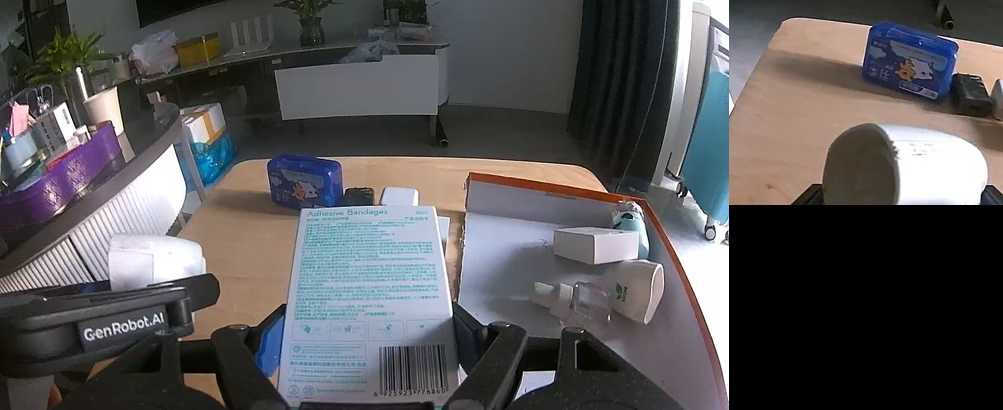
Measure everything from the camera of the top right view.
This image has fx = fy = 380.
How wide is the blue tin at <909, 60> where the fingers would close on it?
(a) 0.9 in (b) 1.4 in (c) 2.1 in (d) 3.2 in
(c) 2.1 in
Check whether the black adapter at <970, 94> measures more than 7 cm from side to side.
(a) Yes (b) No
(b) No
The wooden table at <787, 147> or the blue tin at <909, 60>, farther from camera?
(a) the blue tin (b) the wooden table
(a) the blue tin
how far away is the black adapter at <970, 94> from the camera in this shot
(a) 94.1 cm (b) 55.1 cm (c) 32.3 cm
(c) 32.3 cm
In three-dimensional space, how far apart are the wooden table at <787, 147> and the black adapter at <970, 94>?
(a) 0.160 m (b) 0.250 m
(a) 0.160 m
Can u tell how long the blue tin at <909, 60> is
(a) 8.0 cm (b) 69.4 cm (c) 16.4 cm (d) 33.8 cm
(a) 8.0 cm
